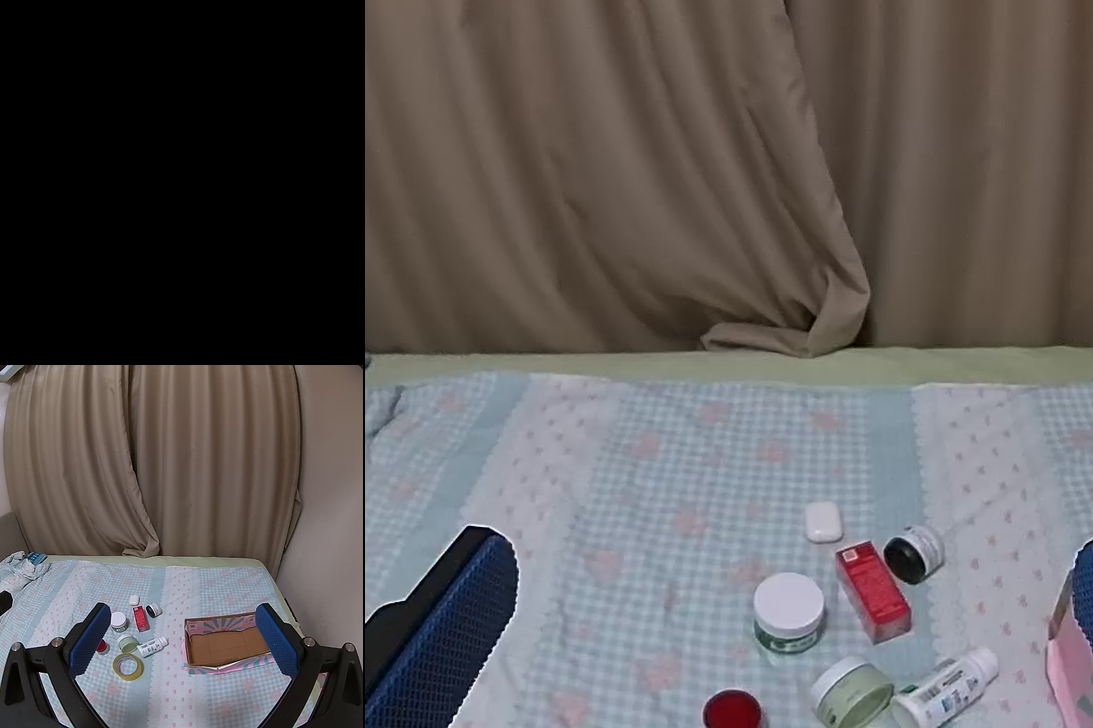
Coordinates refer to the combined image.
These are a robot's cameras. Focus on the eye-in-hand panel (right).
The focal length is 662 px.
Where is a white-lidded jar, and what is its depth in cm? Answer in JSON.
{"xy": [790, 609], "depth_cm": 65.8}
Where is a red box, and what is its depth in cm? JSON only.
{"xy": [873, 592], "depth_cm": 68.1}
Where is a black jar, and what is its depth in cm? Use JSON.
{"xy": [915, 555], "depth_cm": 71.2}
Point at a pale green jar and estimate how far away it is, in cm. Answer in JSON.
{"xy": [854, 693], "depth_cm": 55.3}
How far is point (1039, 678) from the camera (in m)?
0.610
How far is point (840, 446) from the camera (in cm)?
96.5
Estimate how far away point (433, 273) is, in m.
1.031
